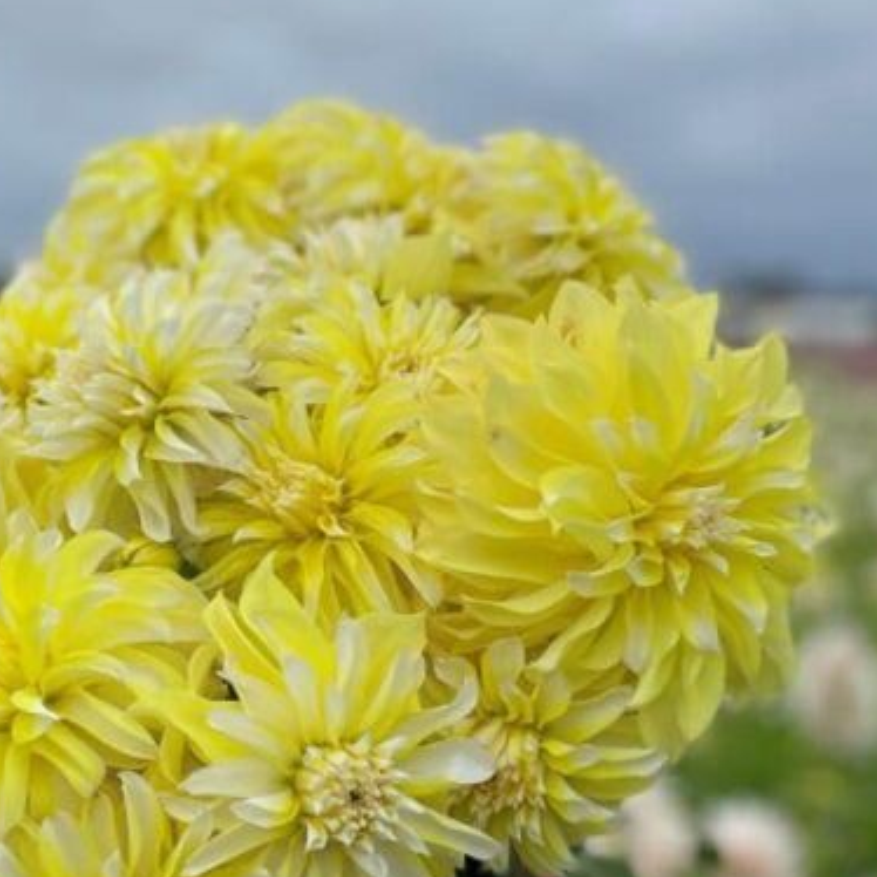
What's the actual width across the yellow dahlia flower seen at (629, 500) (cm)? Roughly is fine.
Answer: ~12 centimeters
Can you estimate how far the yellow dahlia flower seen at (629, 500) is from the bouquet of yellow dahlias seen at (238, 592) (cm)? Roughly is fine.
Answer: ~12 centimeters
